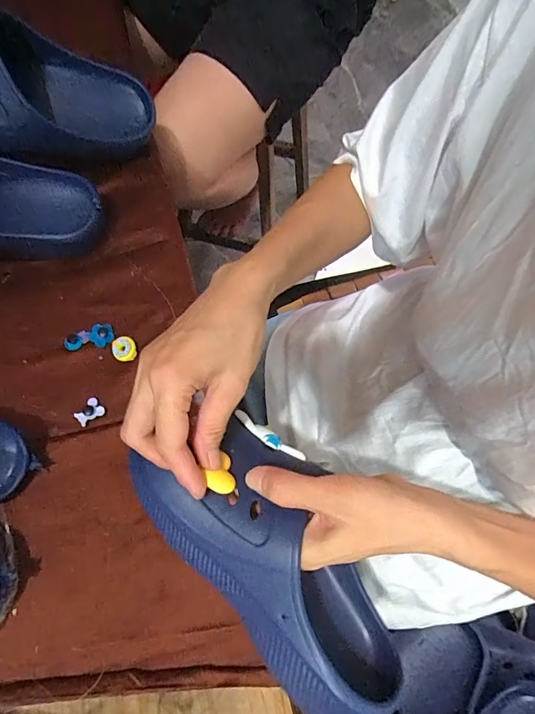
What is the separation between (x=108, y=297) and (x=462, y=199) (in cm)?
32.8

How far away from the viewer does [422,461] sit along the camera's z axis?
0.395m

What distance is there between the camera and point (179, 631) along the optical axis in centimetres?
32.0

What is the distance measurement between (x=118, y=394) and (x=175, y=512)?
167 millimetres

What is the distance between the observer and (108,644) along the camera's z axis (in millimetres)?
314

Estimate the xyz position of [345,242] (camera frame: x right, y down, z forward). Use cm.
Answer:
(6.2, -9.5, 38.2)

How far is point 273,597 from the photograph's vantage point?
0.247m

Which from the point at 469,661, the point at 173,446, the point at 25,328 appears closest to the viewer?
the point at 173,446

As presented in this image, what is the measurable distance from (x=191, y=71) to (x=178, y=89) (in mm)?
42

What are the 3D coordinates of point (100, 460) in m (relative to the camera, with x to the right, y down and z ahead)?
(-0.158, 0.098, 0.369)

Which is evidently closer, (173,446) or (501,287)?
(173,446)

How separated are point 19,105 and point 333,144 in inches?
49.69

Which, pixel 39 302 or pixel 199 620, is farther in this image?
pixel 39 302

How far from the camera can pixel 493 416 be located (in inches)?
12.07

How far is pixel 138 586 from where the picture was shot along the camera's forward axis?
334mm

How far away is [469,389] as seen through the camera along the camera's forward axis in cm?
33.0

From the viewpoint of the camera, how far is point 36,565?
331 millimetres

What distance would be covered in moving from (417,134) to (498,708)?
56.6cm

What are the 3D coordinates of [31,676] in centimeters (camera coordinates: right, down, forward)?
(-19.1, 25.8, 29.9)

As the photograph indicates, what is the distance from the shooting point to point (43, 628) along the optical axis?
1.033 feet

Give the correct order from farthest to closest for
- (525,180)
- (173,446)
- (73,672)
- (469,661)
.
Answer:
(469,661), (73,672), (525,180), (173,446)

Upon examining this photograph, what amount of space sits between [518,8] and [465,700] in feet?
1.944

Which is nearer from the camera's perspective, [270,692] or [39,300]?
[270,692]
